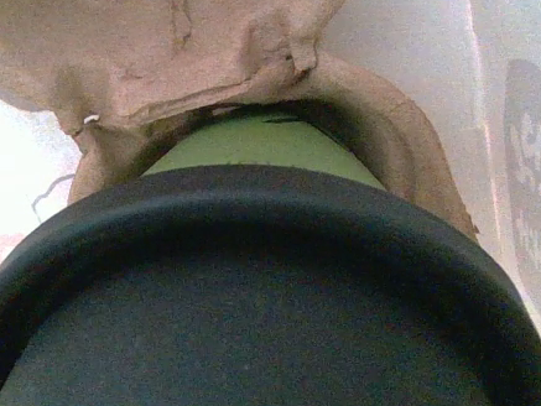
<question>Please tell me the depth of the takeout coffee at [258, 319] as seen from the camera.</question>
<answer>about 2.1 inches</answer>
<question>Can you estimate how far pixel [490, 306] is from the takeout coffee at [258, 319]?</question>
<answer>about 1.2 inches</answer>
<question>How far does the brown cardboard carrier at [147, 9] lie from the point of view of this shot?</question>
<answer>about 5.4 inches</answer>
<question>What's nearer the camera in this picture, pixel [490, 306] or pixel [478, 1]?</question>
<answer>pixel [490, 306]</answer>
